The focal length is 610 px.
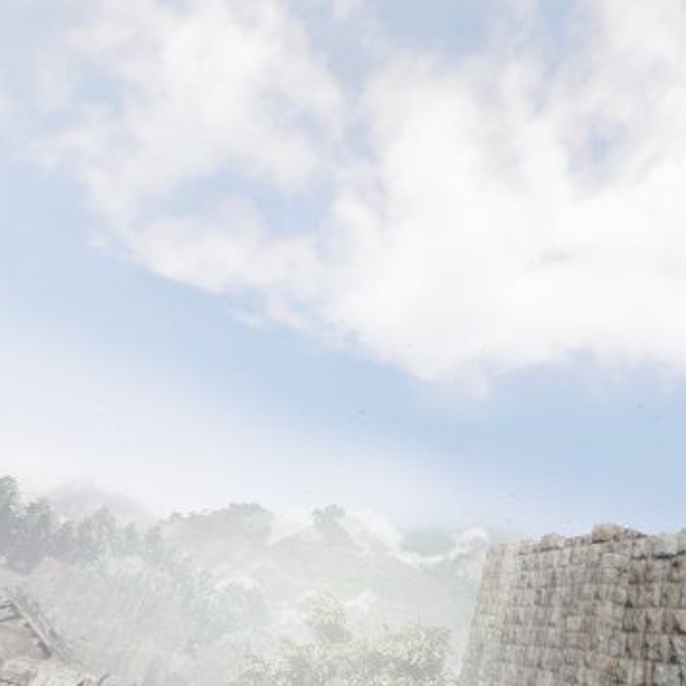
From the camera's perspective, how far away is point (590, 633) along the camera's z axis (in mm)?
10916

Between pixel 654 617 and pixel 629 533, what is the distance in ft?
6.73

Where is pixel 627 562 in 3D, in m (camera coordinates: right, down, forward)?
(5.77, 4.54, 11.24)

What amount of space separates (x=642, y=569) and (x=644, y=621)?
1.04 meters

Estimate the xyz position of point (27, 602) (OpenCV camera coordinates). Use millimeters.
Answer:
(-13809, 12026, 28075)

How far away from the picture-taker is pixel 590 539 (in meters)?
13.0

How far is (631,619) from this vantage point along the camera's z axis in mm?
10542

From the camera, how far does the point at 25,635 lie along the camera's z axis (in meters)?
32.2

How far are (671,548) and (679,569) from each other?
1.46 ft

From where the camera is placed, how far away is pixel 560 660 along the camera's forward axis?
39.6 feet

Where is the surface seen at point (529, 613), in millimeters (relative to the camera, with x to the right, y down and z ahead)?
(4705, 6938, 14076)

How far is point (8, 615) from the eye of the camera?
106ft

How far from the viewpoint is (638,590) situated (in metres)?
10.7

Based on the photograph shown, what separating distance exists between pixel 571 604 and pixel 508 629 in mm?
3481

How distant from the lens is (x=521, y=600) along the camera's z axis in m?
14.7

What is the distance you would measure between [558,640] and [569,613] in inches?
43.2

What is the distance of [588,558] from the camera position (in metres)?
12.7
